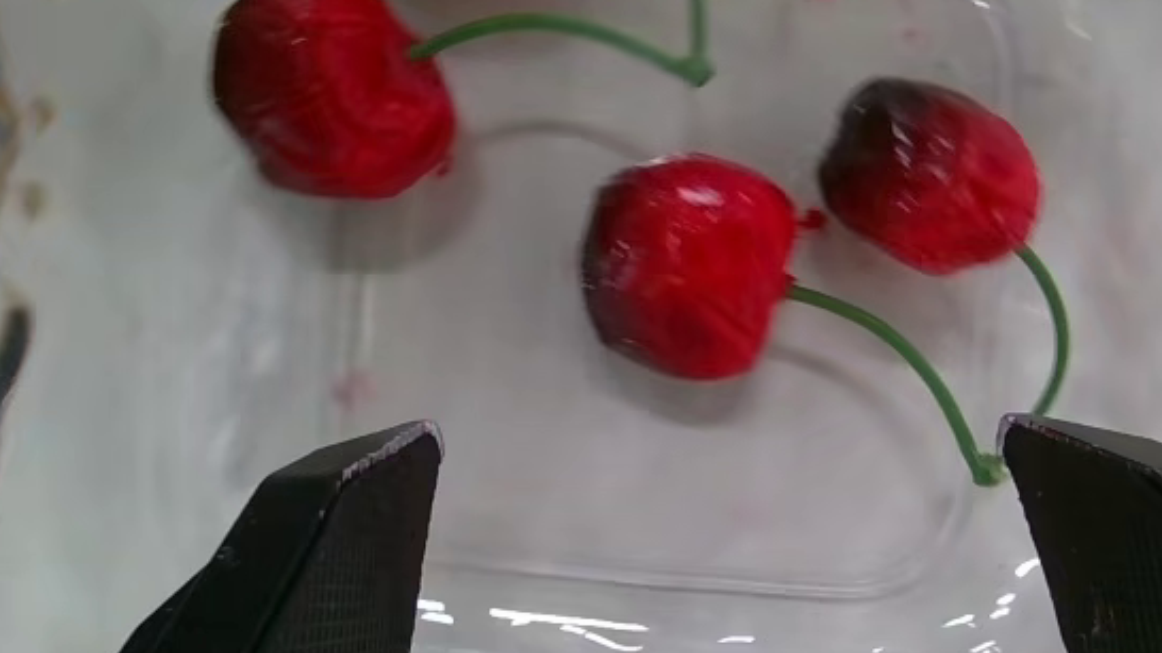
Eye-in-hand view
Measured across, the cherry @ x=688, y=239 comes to 1.2 in.
